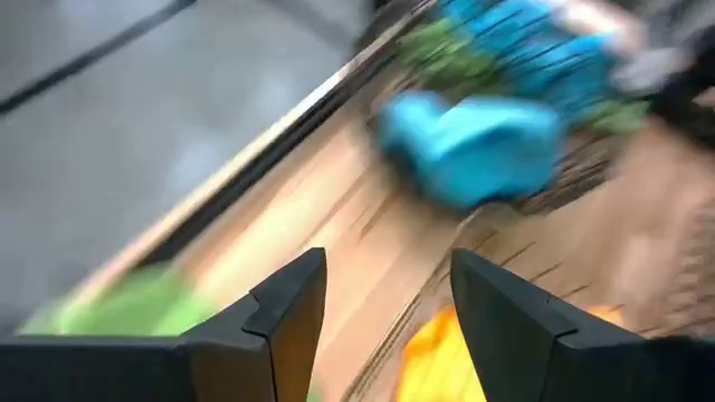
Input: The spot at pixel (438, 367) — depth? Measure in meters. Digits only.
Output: 0.370
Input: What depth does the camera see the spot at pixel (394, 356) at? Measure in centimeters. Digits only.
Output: 37.1
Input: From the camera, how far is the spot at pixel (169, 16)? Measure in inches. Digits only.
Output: 65.2
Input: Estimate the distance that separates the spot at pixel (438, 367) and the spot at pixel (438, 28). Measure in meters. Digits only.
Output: 0.453
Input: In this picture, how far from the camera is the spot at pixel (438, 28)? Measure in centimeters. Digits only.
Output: 52.5
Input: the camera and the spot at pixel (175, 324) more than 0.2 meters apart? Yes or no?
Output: Yes.
